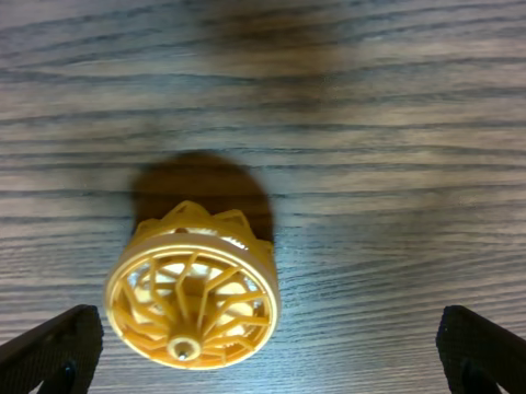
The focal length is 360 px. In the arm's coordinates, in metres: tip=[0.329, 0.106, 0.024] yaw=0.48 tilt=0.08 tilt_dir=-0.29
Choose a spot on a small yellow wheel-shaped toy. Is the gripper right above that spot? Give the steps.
Small yellow wheel-shaped toy: at (193, 293)
Where the gripper would land: (262, 304)
Offset right in the picture ≈ -0.019 m
Offset up in the picture ≈ 0.004 m
Picture right, in the arm's axes = (cos(yaw), sin(yaw)) = (cos(0.48), sin(0.48)) = (0.887, 0.462)
Picture up, in the arm's axes = (-sin(yaw), cos(yaw)) = (-0.462, 0.887)
Move = offset right × picture right + offset up × picture up = -0.019 × (0.887, 0.462) + 0.004 × (-0.462, 0.887) = (-0.019, -0.005) m
New position = tip + move = (0.329, 0.106) + (-0.019, -0.005) = (0.310, 0.101) m
Distance to move = √((-0.019)² + (-0.005)²) = 0.01965 m
Lined up (within 0.02 m)? 0.01965 < 0.02, so yes
